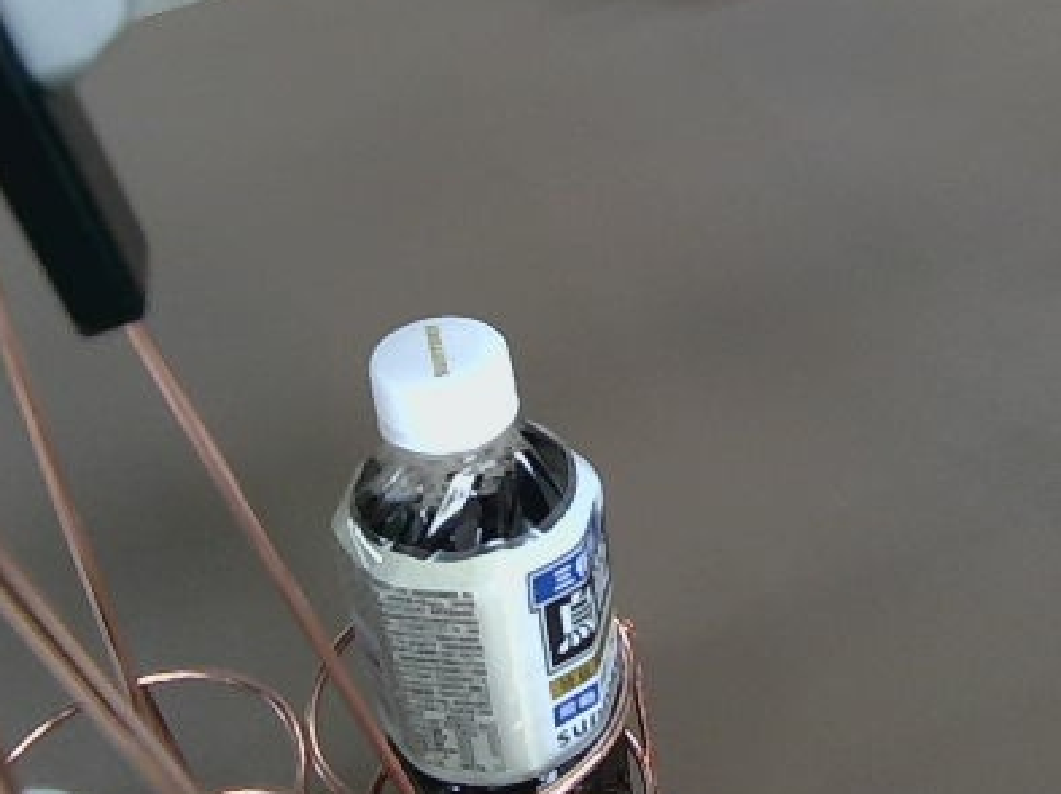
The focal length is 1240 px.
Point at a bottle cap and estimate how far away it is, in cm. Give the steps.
Location: (440, 372)
Opposite edges: (373, 397), (513, 374)
Apparent size = √((513 − 373)² + (397 − 374)²) = 142 px
True size ≈ 2.9 cm
Distance = focal length × true size ÷ apparent size = 1240 × 2.9 ÷ 142 = 25.3 cm
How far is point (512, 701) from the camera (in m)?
0.29
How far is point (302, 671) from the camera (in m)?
0.50
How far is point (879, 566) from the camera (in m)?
0.49
